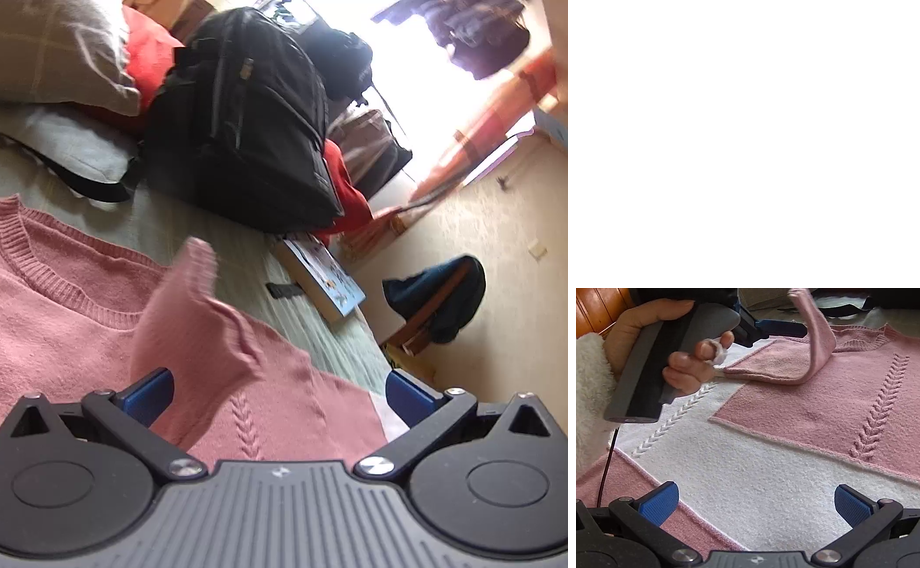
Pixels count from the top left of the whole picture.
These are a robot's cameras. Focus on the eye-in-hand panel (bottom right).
**Question:** Find the distance between pixel (722, 404) and the camera. Use centimetres. Use a full sentence.
**Answer:** The photo places pixel (722, 404) at a depth of 29.9 cm.

**Question:** Find the distance between pixel (756, 455) and the camera. Use centimetres. Use a full sentence.
**Answer:** The photo places pixel (756, 455) at a depth of 22.4 cm.

**Question:** Find the distance between pixel (802, 485) and the camera. Use centimetres. Use a full sentence.
**Answer:** The photo places pixel (802, 485) at a depth of 18.7 cm.

**Question:** Find the distance between pixel (589, 321) and the camera. Use centimetres. Use a full sentence.
**Answer:** The photo places pixel (589, 321) at a depth of 100.8 cm.

**Question:** Find the distance between pixel (729, 525) and the camera. Use centimetres. Use a full sentence.
**Answer:** The photo places pixel (729, 525) at a depth of 18.0 cm.

